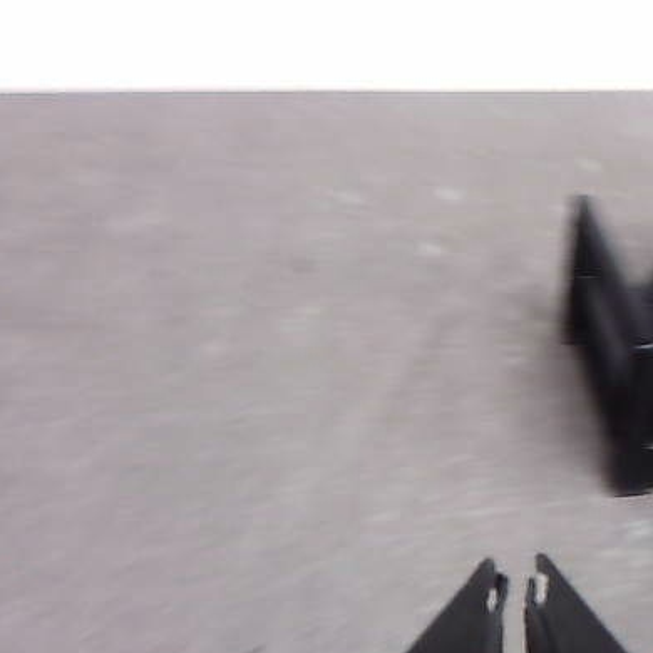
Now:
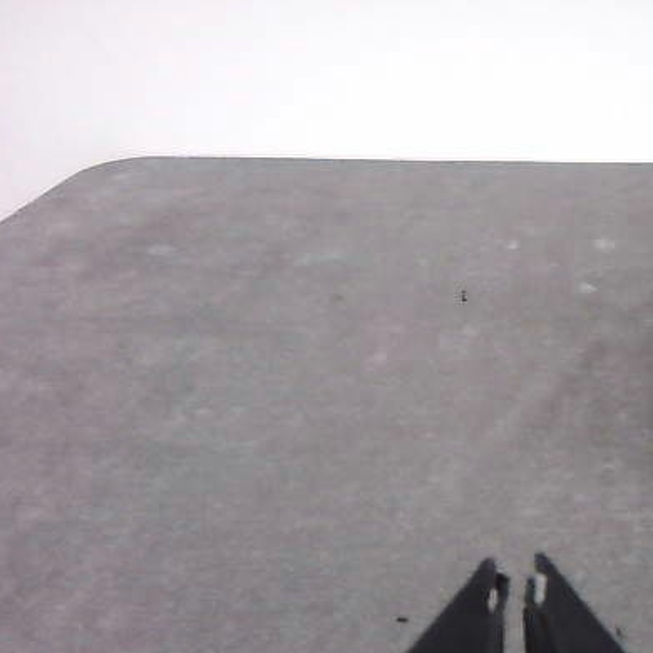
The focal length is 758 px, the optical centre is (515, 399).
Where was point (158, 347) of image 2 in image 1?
out of view
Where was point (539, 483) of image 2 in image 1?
[390, 484]
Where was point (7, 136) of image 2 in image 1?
out of view
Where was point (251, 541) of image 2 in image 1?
[87, 583]
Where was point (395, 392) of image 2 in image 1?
[234, 390]
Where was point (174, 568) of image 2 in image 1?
[5, 623]
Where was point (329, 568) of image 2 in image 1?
[174, 606]
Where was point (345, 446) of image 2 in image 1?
[183, 459]
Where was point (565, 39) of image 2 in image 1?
out of view
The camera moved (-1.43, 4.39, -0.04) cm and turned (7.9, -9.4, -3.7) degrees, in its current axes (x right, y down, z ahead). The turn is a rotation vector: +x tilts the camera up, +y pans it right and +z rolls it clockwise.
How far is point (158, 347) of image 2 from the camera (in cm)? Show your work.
Match in image 1: out of view, so can't triangulate
Depth by eye ≈ 41.4 cm
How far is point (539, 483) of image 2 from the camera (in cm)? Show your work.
Match in image 1: (390, 484)
Lens distortion: small
With the camera's turn undone = (390, 484) rotated by (-7.9, 9.4, 3.7) degrees = (505, 586)
Shift in y = 586 - 483 = 103 px
Pixels from centre = 586 - 399 = 187 px
Depth = (focal length * move down - pixels from centre * move ahead) / shift = (758 * 4.39 - 187 * (-0.04)) / 103 = (3327.62 - (-7.48)) / 103 = 3335.1 / 103 = 32.4 cm
